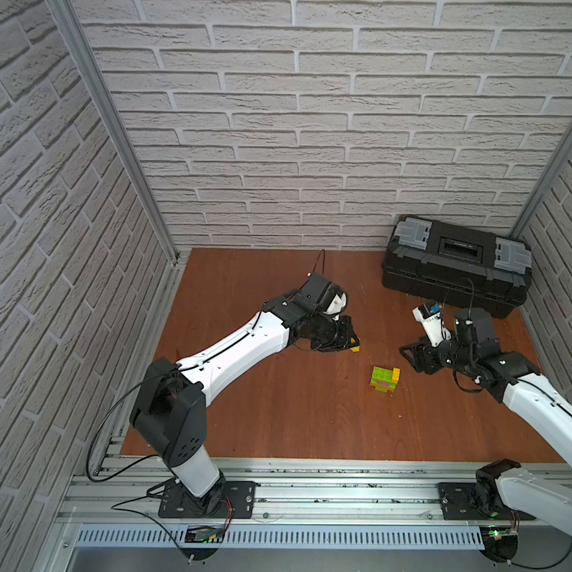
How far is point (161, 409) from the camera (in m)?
0.480
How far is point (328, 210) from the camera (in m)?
1.130
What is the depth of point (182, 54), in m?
0.782
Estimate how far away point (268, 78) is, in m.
0.821
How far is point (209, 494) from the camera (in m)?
0.647
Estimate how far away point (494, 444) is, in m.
0.838
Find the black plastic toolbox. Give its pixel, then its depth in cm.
(422, 256), 99.8 cm
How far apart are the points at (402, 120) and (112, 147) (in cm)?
76.5
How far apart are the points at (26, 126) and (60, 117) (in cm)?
10.8
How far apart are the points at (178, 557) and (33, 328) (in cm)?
53.3
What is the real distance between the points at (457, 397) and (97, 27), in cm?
120.8
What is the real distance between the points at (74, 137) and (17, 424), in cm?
59.5
